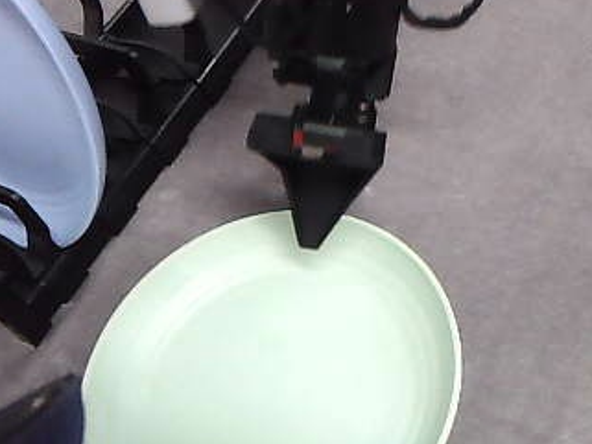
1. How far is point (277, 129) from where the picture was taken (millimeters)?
431 mm
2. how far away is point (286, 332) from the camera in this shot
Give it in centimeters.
46.3 cm
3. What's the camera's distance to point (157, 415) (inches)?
18.0 in
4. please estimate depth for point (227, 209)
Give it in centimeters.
53.1 cm
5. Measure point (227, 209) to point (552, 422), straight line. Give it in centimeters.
23.9 cm
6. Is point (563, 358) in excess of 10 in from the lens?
Yes
